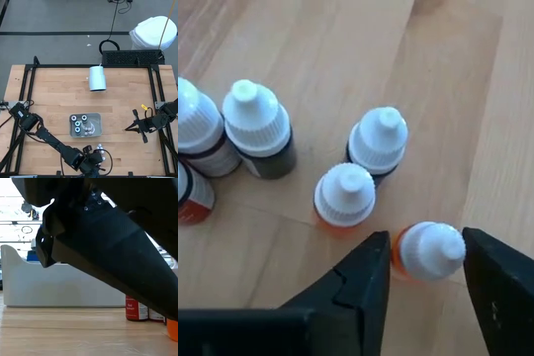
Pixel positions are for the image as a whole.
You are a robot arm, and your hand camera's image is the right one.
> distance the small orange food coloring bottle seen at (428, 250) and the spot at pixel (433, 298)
Roughly 45 mm in a straight line.
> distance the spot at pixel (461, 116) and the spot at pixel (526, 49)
Roughly 59 mm in a straight line.
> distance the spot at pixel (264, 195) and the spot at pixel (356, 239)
Roughly 37 mm in a straight line.
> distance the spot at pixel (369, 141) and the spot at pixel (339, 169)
Roughly 12 mm in a straight line.
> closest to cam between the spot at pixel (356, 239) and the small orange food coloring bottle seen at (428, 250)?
The nearer one is the small orange food coloring bottle seen at (428, 250).
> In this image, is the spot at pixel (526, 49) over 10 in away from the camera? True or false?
false
